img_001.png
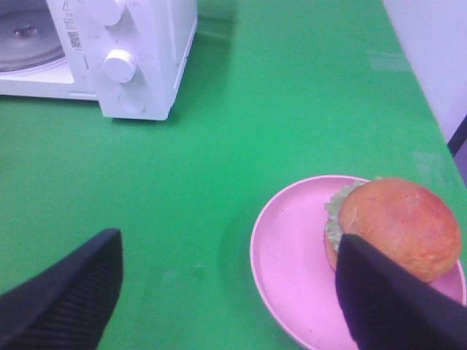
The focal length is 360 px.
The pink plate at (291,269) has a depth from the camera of 391 mm.
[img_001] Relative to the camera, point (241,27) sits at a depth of 721 mm.
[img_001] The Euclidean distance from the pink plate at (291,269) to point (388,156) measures 226 mm.
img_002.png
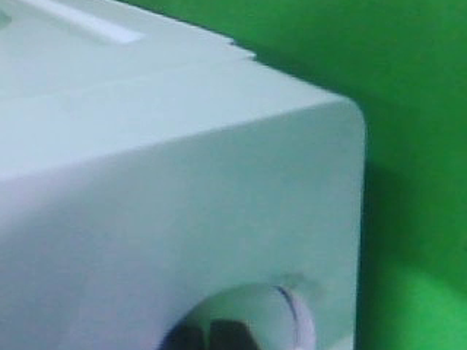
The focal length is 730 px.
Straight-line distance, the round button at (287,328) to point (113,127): 47 mm.
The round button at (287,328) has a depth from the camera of 127 mm.
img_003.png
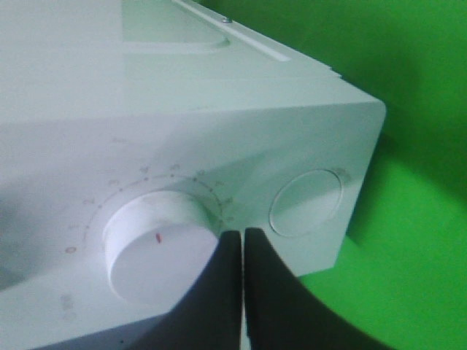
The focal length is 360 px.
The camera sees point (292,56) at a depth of 191 mm.
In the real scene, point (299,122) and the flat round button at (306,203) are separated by 37 mm, point to point.
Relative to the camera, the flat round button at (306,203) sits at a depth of 146 mm.
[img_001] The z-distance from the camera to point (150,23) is 410 mm.
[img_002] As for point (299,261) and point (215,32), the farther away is point (215,32).
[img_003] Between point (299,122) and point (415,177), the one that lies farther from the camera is point (415,177).
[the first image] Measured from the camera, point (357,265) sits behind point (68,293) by 35 mm.
